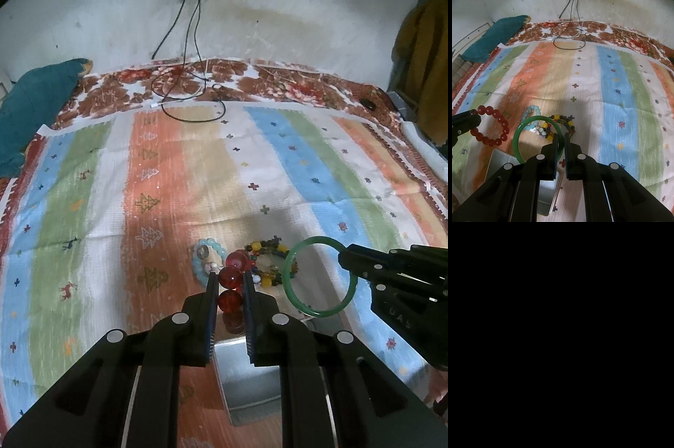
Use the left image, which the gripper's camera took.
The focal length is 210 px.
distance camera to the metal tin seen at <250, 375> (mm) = 204
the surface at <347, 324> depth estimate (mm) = 239
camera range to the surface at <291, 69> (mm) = 738
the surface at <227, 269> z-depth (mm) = 120
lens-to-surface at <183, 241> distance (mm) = 302
